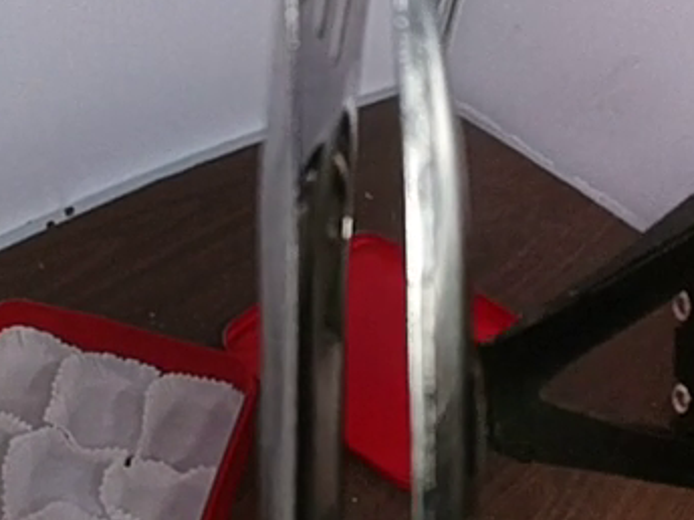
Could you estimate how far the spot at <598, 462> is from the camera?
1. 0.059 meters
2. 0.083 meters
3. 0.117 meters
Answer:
3
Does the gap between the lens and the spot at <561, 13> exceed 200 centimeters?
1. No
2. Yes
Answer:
1
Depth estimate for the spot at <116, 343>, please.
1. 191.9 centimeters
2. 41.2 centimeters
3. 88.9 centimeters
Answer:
2
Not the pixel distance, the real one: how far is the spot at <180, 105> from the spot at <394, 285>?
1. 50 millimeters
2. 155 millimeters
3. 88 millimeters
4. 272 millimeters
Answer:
4
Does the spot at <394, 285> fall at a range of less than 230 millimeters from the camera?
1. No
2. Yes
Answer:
1
